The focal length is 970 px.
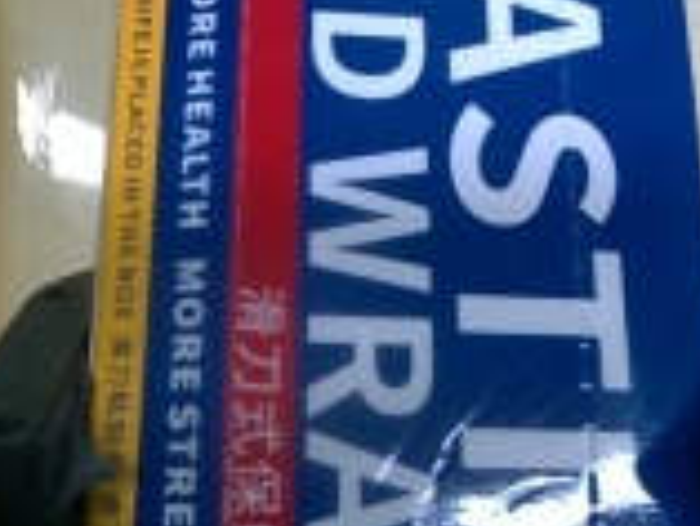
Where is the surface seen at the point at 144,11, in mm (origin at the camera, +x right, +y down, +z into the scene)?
(-20, -25, 93)

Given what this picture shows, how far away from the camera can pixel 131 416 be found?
0.269 feet

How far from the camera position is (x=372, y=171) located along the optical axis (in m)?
0.090

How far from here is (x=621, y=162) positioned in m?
0.094

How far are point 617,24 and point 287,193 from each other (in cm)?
3.7

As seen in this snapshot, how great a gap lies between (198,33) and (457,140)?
0.088 feet

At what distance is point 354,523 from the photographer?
0.080 meters

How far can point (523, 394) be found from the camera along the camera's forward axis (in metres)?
0.086

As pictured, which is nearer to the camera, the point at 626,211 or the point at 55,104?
the point at 626,211

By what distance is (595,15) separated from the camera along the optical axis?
0.321 feet

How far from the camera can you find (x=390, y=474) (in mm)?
82

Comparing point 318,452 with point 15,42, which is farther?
point 15,42

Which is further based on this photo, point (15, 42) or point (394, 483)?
point (15, 42)

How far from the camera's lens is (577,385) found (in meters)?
0.087

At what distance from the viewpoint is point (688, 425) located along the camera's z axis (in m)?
0.087

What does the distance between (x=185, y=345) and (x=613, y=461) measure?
3.8cm

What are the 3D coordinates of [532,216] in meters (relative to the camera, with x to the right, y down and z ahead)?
(0.017, -0.004, 0.091)

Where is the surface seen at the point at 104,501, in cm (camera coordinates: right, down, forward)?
(-2.1, 2.0, 7.9)
